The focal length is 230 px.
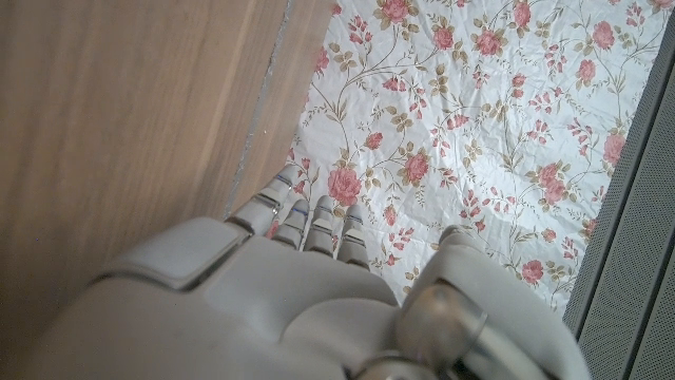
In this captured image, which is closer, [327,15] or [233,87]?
[233,87]

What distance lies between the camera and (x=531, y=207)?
601mm

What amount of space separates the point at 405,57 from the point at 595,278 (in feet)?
4.671

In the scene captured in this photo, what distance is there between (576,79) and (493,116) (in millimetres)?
242

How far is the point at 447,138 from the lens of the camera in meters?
0.567

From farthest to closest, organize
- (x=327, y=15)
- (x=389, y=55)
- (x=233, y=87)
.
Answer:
(x=389, y=55), (x=327, y=15), (x=233, y=87)

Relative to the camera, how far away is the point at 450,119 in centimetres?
56.6

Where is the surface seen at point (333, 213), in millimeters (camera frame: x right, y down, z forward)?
(-18, 33, 541)

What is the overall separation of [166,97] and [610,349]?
5.618ft

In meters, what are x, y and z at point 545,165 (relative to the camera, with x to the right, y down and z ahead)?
(0.519, -0.077, 0.596)

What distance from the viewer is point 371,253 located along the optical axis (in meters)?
0.555

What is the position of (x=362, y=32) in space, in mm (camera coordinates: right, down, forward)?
(46, -342, 524)

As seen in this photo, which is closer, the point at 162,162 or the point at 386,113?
the point at 162,162

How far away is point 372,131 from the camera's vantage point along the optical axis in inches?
21.46

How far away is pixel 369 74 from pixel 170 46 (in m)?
0.483

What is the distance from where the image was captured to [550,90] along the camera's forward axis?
0.587 metres

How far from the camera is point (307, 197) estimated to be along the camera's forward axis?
20.95 inches

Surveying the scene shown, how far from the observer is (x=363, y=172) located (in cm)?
54.7

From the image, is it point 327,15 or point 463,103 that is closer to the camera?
point 327,15

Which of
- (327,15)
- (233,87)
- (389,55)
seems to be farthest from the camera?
(389,55)

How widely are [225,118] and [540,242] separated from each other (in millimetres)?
754

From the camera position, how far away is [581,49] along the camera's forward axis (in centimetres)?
58.5

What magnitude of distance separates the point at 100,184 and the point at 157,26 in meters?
0.069
